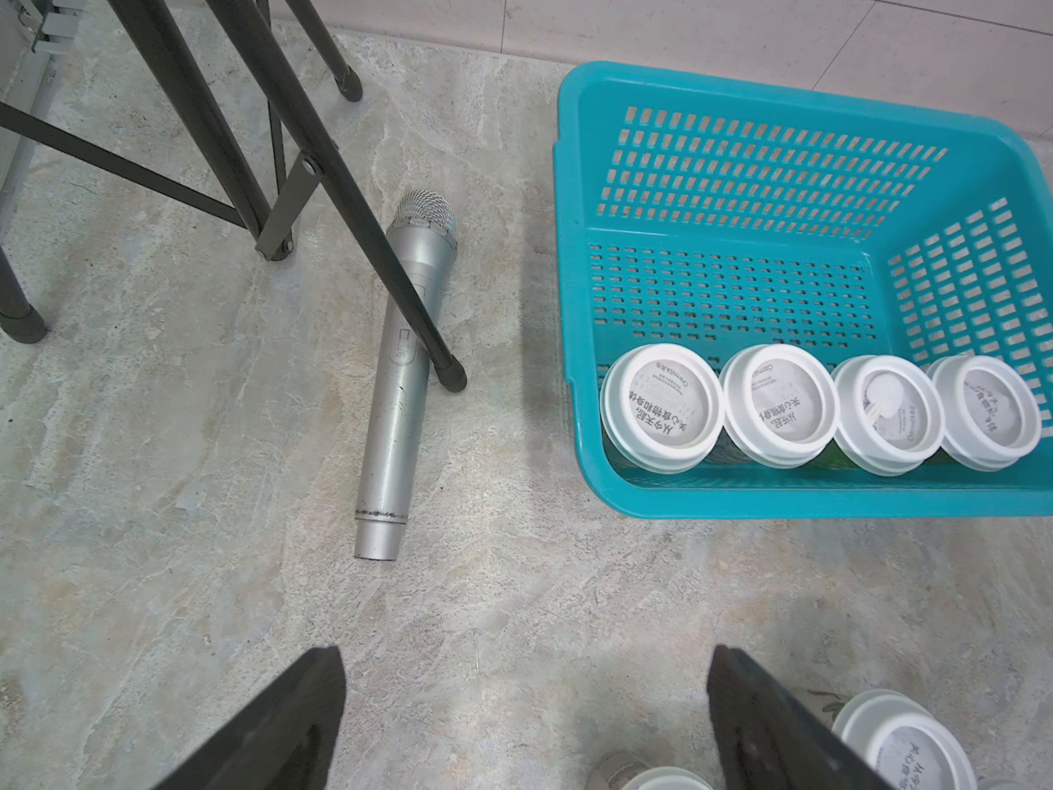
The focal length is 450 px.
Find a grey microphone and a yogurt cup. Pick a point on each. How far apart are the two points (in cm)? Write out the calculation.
Grey microphone: at (424, 231), depth ≈ 29.4 cm
Yogurt cup: at (659, 392), depth ≈ 25.9 cm
Gap in the image plane ≈ 17.6 cm
Depth gap = 29.4 − 25.9 = 3.5 cm
Straight-line distance = √(gap in the image plane² + depth gap²) = √(17.6² + 3.5²) = 17.9 cm
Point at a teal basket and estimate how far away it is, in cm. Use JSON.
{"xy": [765, 214], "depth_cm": 36.7}
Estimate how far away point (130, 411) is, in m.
0.28
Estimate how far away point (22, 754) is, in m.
0.23
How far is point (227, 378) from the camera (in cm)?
29.4
